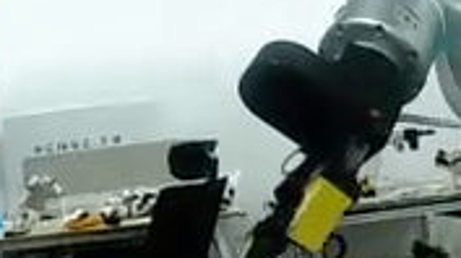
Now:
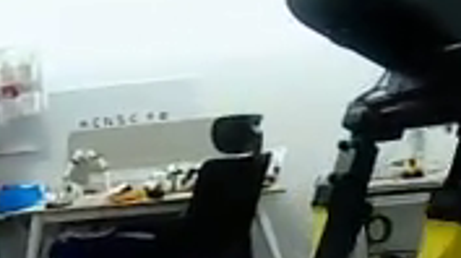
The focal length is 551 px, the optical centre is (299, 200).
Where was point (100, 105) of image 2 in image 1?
[53, 130]
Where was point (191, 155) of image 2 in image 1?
[145, 179]
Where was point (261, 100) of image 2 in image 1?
[215, 124]
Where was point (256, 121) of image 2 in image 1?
[211, 146]
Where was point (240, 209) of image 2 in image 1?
[199, 234]
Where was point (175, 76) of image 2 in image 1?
[129, 100]
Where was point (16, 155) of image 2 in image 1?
out of view
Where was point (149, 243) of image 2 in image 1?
out of view
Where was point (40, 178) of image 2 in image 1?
out of view
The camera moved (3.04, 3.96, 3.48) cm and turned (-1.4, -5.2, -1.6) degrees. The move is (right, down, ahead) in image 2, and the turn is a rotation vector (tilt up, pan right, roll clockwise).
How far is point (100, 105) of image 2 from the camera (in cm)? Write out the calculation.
Match in image 1: (53, 130)
Lens distortion: too large to triangulate
Depth ≈ 301.1 cm
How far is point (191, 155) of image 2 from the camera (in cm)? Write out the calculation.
Match in image 1: (145, 179)
Lens distortion: small
Corrected for the turn = (145, 179) rotated by (1.4, 5.2, 1.6) degrees = (198, 163)
Parallax in y = 163 − 155 = 8 px, too small to triangulate
Depth ≈ 302.4 cm
